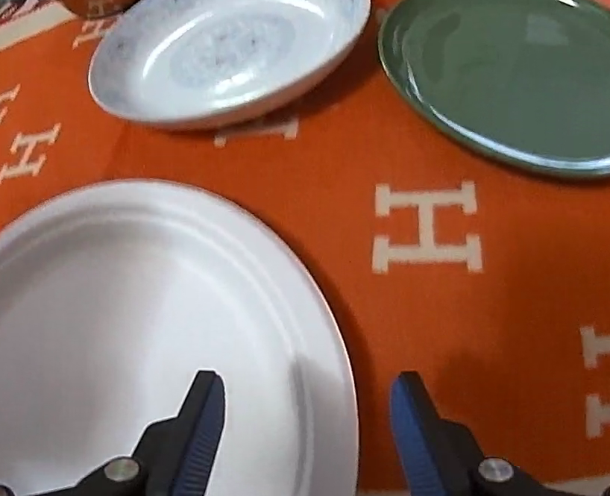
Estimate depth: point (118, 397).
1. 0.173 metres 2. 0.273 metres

1. 0.173 metres

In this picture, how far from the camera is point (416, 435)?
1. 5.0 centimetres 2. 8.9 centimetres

2. 8.9 centimetres

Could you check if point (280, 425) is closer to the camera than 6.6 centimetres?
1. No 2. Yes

1. No

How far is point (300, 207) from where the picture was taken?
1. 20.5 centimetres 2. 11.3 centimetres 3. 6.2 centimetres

1. 20.5 centimetres

